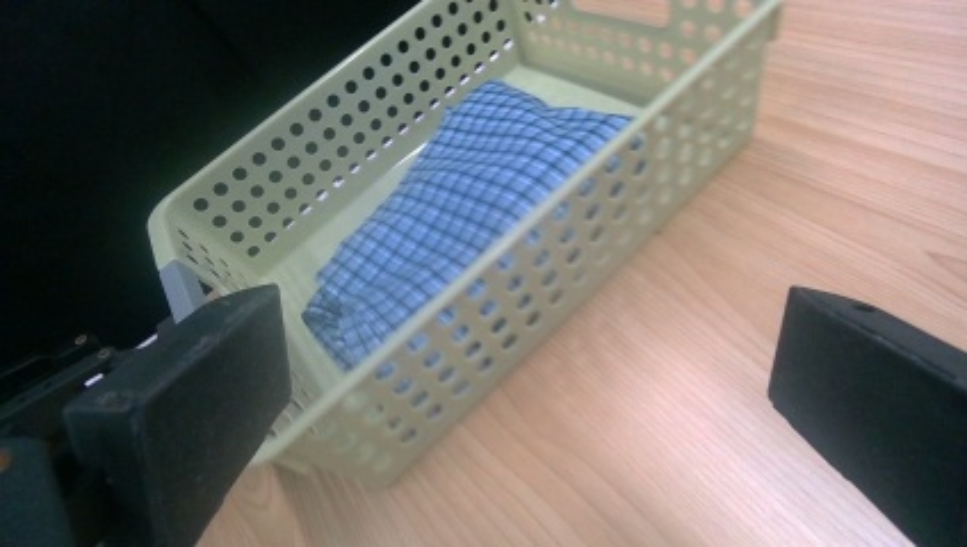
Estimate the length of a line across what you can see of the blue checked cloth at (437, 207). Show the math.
True span ≈ 18.7 cm
Endpoints: (307, 325), (549, 107)
Apparent span = √((549 − 307)² + (325 − 107)²) = 326 px
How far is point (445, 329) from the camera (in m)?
0.187
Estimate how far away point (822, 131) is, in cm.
25.6
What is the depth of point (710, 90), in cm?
21.1
